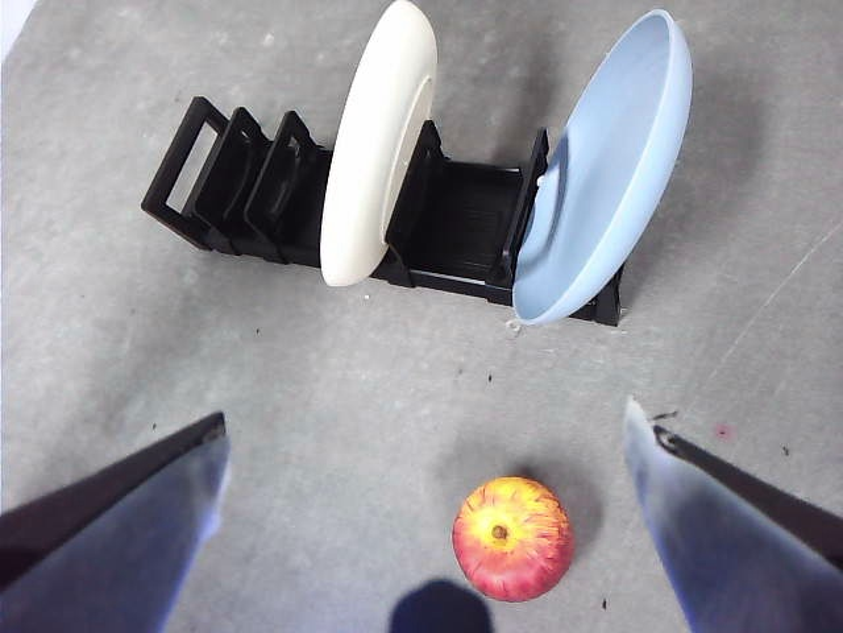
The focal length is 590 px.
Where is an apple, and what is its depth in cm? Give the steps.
Pixel: (513, 538)
Opposite edges: (463, 569), (563, 508)
Apparent size = sqrt((563 - 463)**2 + (569 - 508)**2) = 117 px
Real size ~ 6.9 cm
Depth = focal length * real size / apparent size = 590 * 6.9 / 117 = 34.8 cm
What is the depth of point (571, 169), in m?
0.455
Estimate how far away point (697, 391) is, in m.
0.399
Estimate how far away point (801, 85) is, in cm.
45.3
